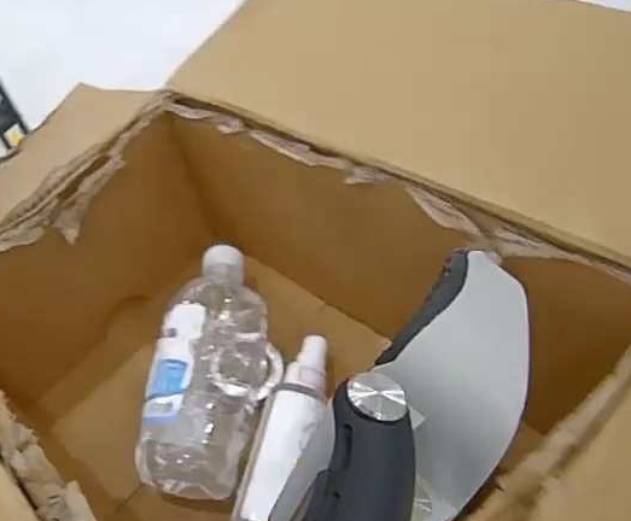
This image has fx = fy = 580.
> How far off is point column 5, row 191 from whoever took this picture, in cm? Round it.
37
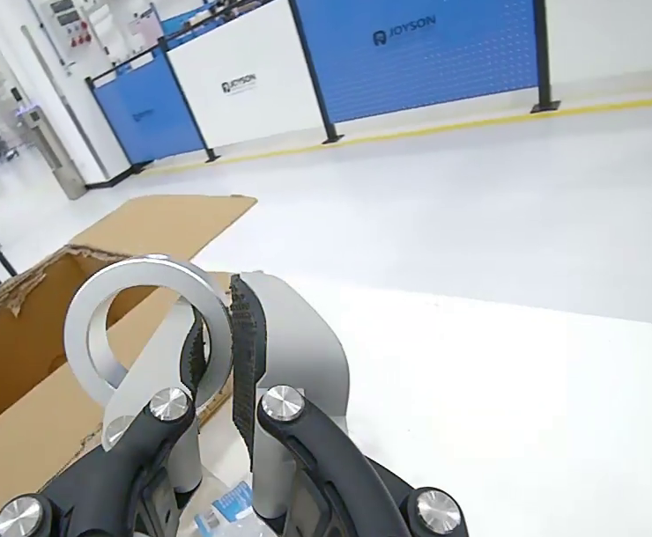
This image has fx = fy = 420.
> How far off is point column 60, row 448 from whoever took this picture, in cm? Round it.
23
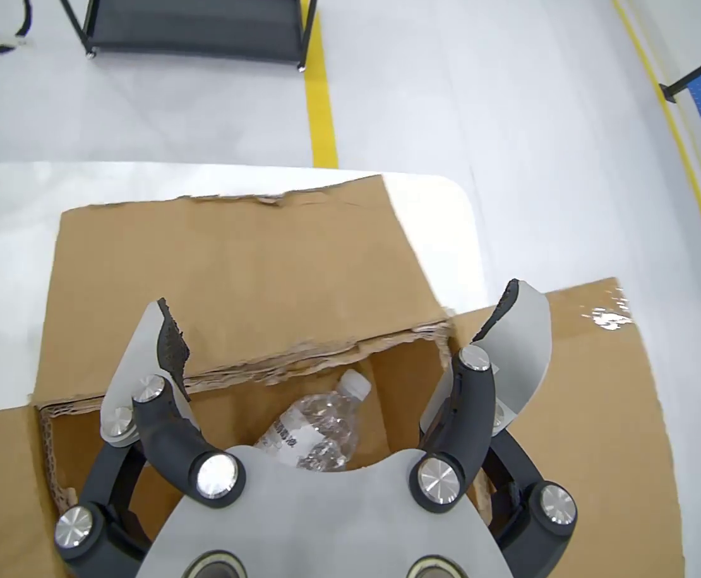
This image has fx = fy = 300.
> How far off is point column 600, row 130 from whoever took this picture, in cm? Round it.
153
